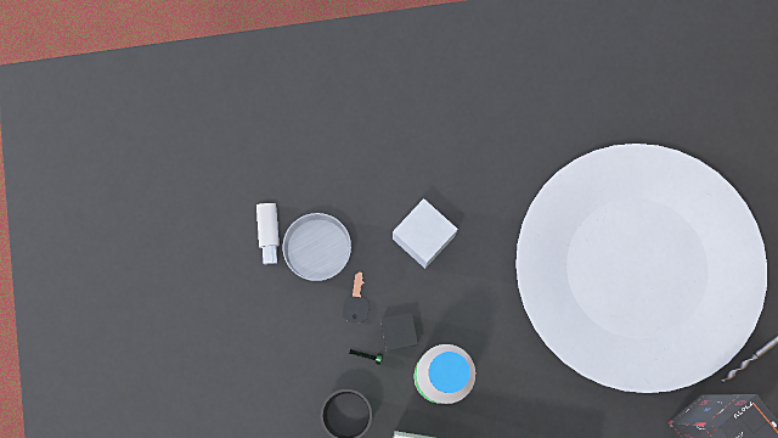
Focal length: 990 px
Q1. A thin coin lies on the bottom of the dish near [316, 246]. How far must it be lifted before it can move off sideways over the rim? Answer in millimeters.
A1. 17 mm.

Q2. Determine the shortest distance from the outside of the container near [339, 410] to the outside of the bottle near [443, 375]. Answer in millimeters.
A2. 42 mm.

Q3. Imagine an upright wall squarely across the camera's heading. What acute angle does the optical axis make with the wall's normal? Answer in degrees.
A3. 80°.

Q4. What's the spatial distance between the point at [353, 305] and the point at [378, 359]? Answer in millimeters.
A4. 52 mm.

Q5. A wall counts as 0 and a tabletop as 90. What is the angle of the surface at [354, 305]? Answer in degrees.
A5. 90°.

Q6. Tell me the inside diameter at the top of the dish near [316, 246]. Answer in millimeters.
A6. 57 mm.

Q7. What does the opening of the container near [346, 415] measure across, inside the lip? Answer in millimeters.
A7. 38 mm.

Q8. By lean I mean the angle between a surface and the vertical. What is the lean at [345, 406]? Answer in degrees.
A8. 90°.

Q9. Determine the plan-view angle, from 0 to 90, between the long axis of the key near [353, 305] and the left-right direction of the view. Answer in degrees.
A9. 83°.

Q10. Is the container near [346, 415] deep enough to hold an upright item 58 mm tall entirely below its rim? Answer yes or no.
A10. No.

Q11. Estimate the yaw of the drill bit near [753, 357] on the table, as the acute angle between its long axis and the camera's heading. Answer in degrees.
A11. 55°.

